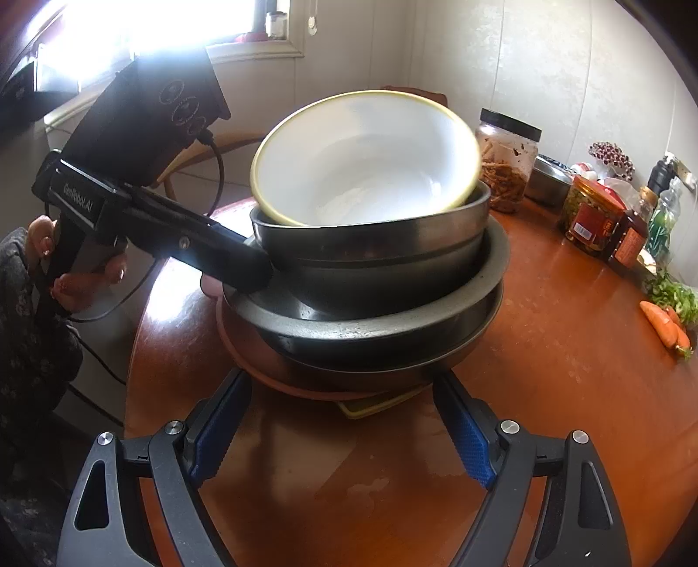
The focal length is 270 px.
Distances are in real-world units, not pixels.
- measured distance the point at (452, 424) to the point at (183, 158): 86.0 cm.
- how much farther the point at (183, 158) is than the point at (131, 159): 50.3 cm.
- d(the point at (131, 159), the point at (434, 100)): 126.8 cm.
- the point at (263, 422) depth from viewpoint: 12.7 cm.
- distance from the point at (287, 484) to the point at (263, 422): 3.6 cm.
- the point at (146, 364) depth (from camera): 14.3 cm.
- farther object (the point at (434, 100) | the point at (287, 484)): The point at (434, 100).
